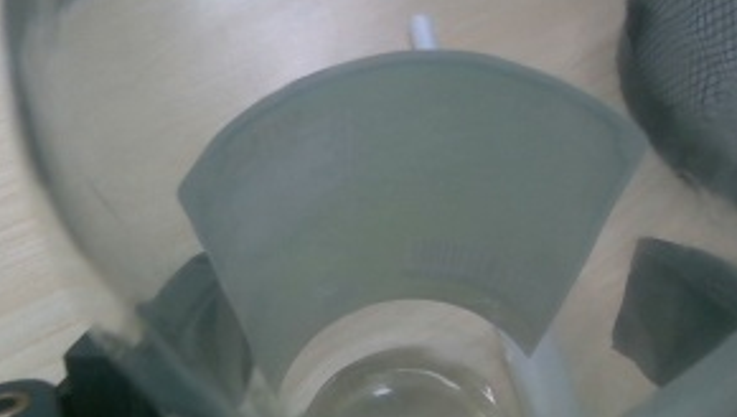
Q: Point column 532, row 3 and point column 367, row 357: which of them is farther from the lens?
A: Point column 532, row 3.
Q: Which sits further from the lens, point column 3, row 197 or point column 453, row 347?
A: Point column 3, row 197.
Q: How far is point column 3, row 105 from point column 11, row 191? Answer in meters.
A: 0.049 m.
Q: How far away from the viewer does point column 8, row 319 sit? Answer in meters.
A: 0.166 m.
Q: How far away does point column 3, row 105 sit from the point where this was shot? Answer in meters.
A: 0.224 m.
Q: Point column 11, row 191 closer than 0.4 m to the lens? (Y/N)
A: Y.
